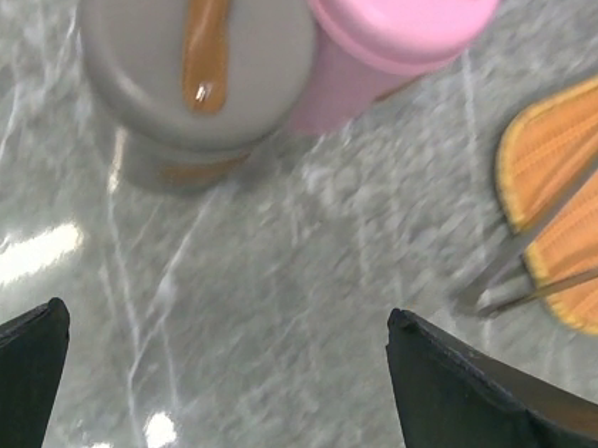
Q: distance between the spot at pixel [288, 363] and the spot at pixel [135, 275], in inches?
5.0 inches.
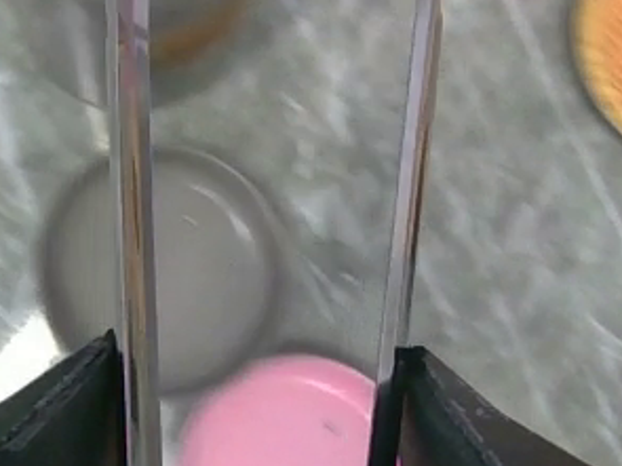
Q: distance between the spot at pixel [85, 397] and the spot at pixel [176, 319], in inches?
10.3 inches.
